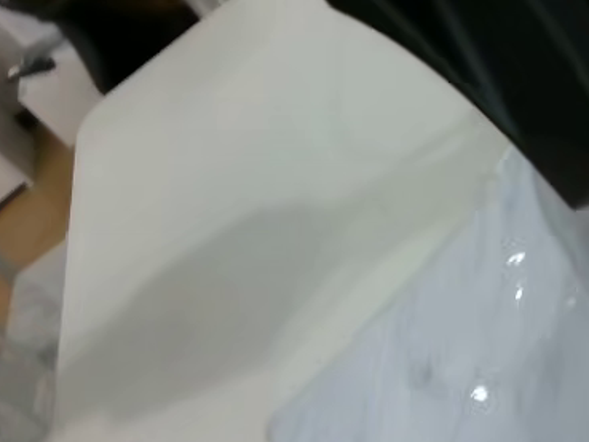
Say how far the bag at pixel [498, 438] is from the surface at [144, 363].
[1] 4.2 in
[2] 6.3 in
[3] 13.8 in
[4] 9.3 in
4
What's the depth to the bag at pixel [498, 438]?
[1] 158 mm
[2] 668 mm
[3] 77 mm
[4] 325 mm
4
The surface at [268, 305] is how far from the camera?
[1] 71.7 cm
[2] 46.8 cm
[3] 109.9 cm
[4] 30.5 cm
2
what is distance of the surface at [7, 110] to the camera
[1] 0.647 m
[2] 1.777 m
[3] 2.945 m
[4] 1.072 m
3
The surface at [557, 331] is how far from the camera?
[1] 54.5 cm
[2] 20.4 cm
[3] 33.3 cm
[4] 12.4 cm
3
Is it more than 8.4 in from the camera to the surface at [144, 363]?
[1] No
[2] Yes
2
